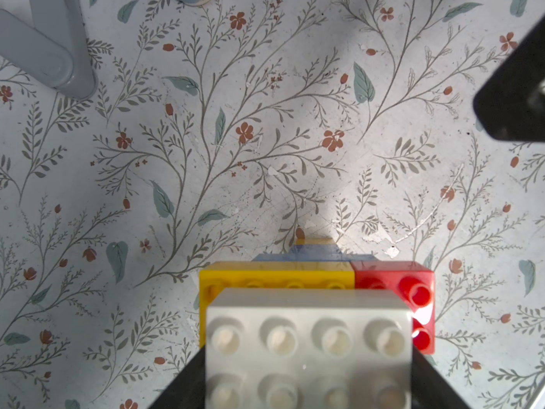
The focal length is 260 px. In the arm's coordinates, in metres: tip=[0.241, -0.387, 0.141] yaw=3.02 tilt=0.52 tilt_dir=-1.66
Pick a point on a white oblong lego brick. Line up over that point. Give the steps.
White oblong lego brick: pixel (384, 337)
Going straight down, the gripper lands at: (306, 353)
Gap right in the picture ≈ 0.024 m
Gap up in the picture ≈ 0.012 m
Picture right, in the arm's axes = (cos(yaw), sin(yaw)) = (cos(3.02), sin(3.02)) = (-0.993, 0.121)
Picture up, in the arm's axes = (-sin(yaw), cos(yaw)) = (-0.121, -0.993)
Move = gap right × picture right + gap up × picture up = 0.024 × (-0.993, 0.121) + 0.012 × (-0.121, -0.993) = (-0.025, -0.009) m
Goal = tip + move = (0.241, -0.387) + (-0.025, -0.009) = (0.216, -0.396) m
Distance to move = √((-0.025)² + (-0.009)²) = 0.027 m
Lined up already (within 0.02 m)? 0.027 ≥ 0.02, so no
